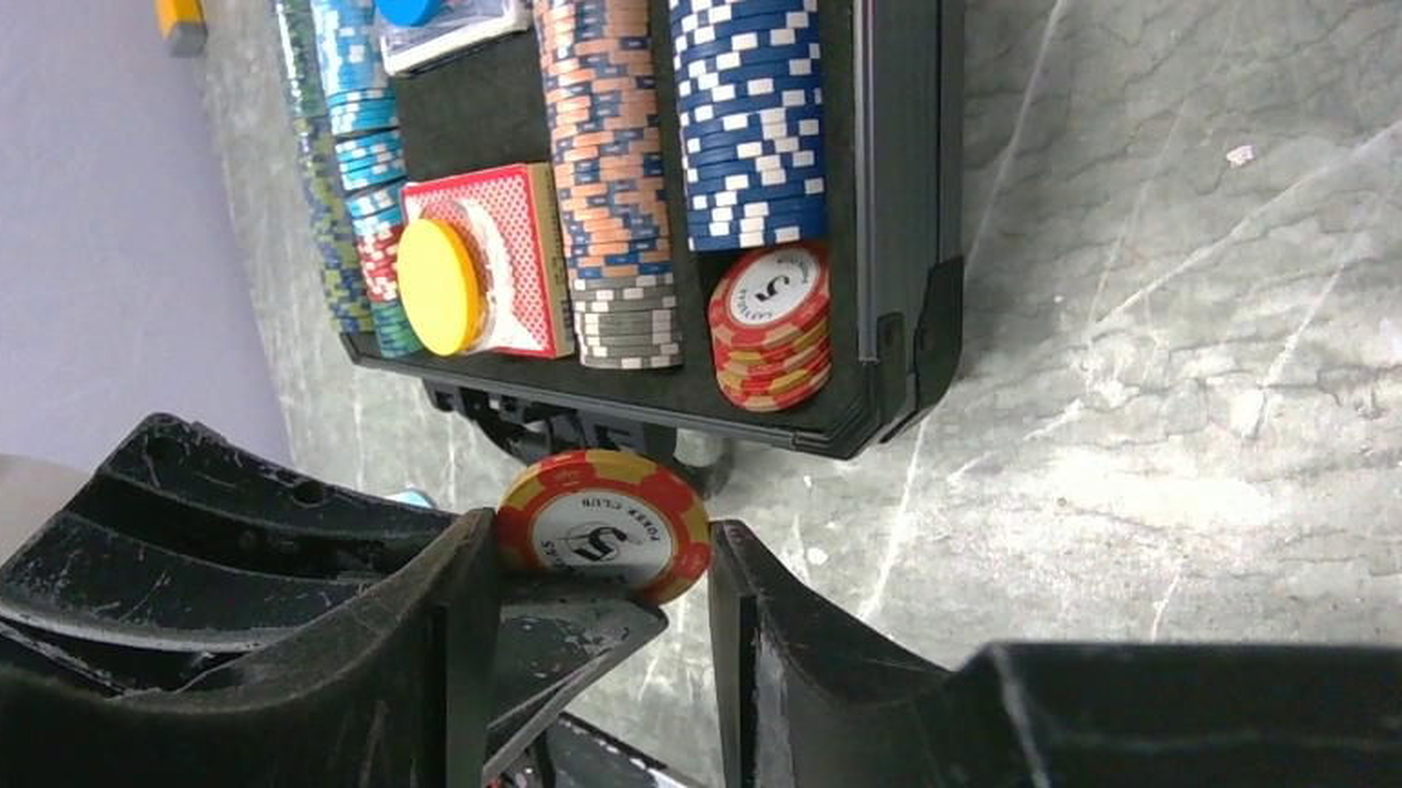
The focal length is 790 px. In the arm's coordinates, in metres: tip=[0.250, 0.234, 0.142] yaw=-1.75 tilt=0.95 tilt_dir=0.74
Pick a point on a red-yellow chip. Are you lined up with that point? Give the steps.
Red-yellow chip: pixel (604, 518)
Where the gripper would land, going straight down: (613, 533)
Offset right in the image ≈ 0.003 m
Offset up in the image ≈ 0.006 m
Image right, in the arm's axes = (cos(yaw), sin(yaw)) = (cos(-1.75), sin(-1.75)) = (-0.178, -0.984)
Image up, in the arm's axes = (-sin(yaw), cos(yaw)) = (0.984, -0.178)
Move = offset right · image right + offset up · image up = 0.003 · (-0.178, -0.984) + 0.006 · (0.984, -0.178) = (0.005, -0.004) m
Goal = tip + move = (0.250, 0.234) + (0.005, -0.004) = (0.255, 0.230) m
Length of the move = √(0.005² + (-0.004)²) = 0.006 m
Lined up (within 0.02 m)? 0.006 < 0.02, so yes
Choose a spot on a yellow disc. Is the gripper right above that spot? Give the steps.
Yellow disc: pixel (438, 281)
Where the gripper would land, going straight down: (613, 533)
Offset right in the image ≈ -0.162 m
Offset up in the image ≈ 0.023 m
Image right, in the arm's axes = (cos(yaw), sin(yaw)) = (cos(-1.75), sin(-1.75)) = (-0.178, -0.984)
Image up, in the arm's axes = (-sin(yaw), cos(yaw)) = (0.984, -0.178)
Move = offset right · image right + offset up · image up = -0.162 · (-0.178, -0.984) + 0.023 · (0.984, -0.178) = (0.051, 0.155) m
Goal = tip + move = (0.250, 0.234) + (0.051, 0.155) = (0.301, 0.389) m
Length of the move = √(0.051² + 0.155²) = 0.163 m
Lined up (within 0.02 m)? 0.163 ≥ 0.02, so no
